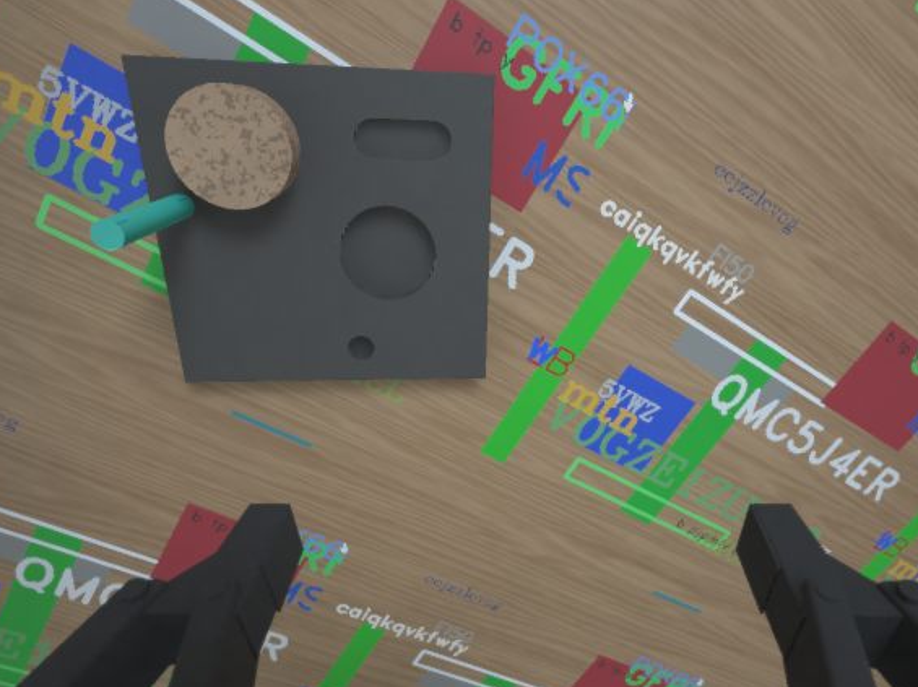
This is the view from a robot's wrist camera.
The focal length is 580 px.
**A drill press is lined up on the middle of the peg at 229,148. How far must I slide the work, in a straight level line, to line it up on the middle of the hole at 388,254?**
roughly 74 mm

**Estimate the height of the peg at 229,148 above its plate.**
roughly 17 mm

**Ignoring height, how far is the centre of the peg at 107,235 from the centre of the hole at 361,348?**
roughly 98 mm

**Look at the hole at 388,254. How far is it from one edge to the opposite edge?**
roughly 44 mm

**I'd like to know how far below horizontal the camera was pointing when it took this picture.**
roughly 68°

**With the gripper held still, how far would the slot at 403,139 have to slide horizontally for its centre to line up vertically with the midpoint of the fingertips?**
roughly 81 mm

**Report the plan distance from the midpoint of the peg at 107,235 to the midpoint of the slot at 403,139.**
roughly 100 mm

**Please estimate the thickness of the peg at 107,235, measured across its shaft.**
roughly 10 mm

